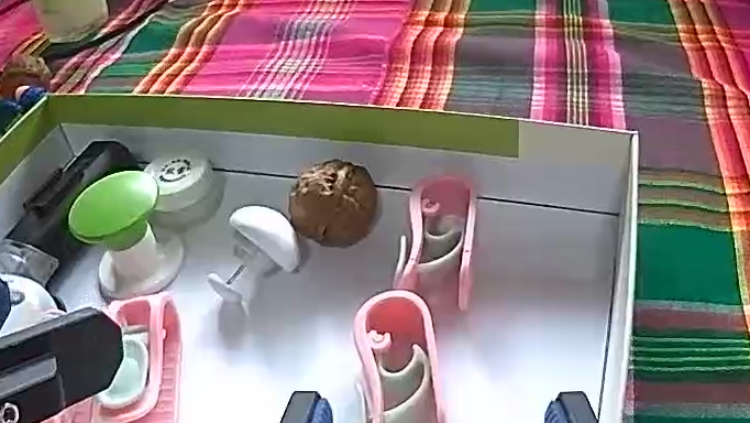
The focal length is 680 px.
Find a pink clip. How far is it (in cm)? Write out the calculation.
Location: (390, 331)
Edges: (362, 386), (437, 379)
Apparent size = √((437 - 362)² + (386 - 379)²) = 75 px
True size ≈ 1.9 cm
Depth = focal length × true size / apparent size = 680 × 1.9 / 75 = 17.2 cm
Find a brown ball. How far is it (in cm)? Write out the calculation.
Location: (335, 202)
Edges: (290, 192), (376, 213)
Apparent size = √((376 - 290)² + (213 - 192)²) = 89 px
True size ≈ 2.8 cm
Depth = focal length × true size / apparent size = 680 × 2.8 / 89 = 21.4 cm
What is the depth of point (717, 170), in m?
0.24
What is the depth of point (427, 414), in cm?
17.5
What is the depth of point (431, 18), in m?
0.34
